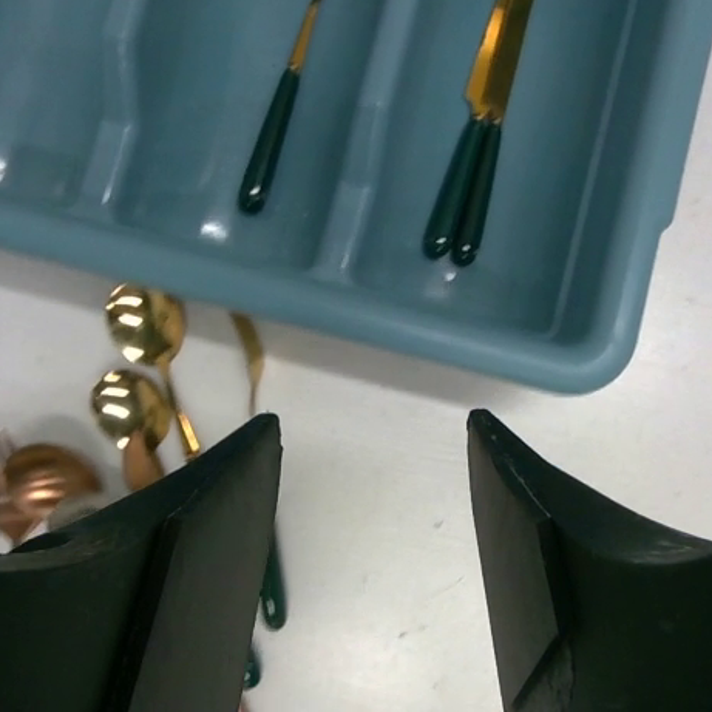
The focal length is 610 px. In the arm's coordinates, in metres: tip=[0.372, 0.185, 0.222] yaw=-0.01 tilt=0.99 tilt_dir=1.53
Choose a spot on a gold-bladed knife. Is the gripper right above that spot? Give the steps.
Gold-bladed knife: pixel (456, 226)
Going straight down, the gripper lands at: (371, 421)
Gap right in the image ≈ 0.048 m
Gap up in the image ≈ 0.107 m
Image right, in the arm's axes = (cos(yaw), sin(yaw)) = (cos(-0.01), sin(-0.01)) = (1.000, -0.010)
Image up, in the arm's axes = (-sin(yaw), cos(yaw)) = (0.010, 1.000)
Move = gap right · image right + gap up · image up = 0.048 · (1.000, -0.010) + 0.107 · (0.010, 1.000) = (0.049, 0.107) m
Target = tip + move = (0.372, 0.185) + (0.049, 0.107) = (0.421, 0.292) m
Distance to move = √(0.049² + 0.107²) = 0.118 m
Lined up (within 0.02 m)? 0.118 ≥ 0.02, so no
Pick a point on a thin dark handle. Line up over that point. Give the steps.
Thin dark handle: pixel (260, 172)
Going straight down, the gripper lands at: (371, 421)
Gap right in the image ≈ -0.060 m
Gap up in the image ≈ 0.137 m
Image right, in the arm's axes = (cos(yaw), sin(yaw)) = (cos(-0.01), sin(-0.01)) = (1.000, -0.010)
Image up, in the arm's axes = (-sin(yaw), cos(yaw)) = (0.010, 1.000)
Move = gap right · image right + gap up · image up = -0.060 · (1.000, -0.010) + 0.137 · (0.010, 1.000) = (-0.059, 0.138) m
Target = tip + move = (0.372, 0.185) + (-0.059, 0.138) = (0.313, 0.323) m
Distance to move = √((-0.059)² + 0.138²) = 0.150 m
Lined up before moving (within 0.02 m)? 0.150 ≥ 0.02, so no
